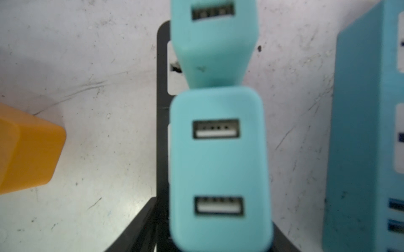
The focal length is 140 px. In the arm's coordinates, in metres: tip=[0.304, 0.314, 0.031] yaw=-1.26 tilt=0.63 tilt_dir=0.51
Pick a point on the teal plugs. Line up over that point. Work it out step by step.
Teal plugs: at (218, 166)
Where the gripper would land: (200, 195)
Error right in the image ≈ 0.014 m
Error up in the image ≈ 0.031 m
Image right, in the arm's axes = (cos(yaw), sin(yaw)) = (cos(-1.26), sin(-1.26)) = (0.306, -0.952)
Image up, in the arm's axes = (-sin(yaw), cos(yaw)) = (0.952, 0.306)
Move = error right × image right + error up × image up = 0.014 × (0.306, -0.952) + 0.031 × (0.952, 0.306) = (0.034, -0.004) m
Target = tip + move = (0.304, 0.314) + (0.034, -0.004) = (0.338, 0.310) m
Distance to move = √(0.034² + (-0.004)²) = 0.034 m
Lined up already (within 0.02 m)? 0.034 ≥ 0.02, so no
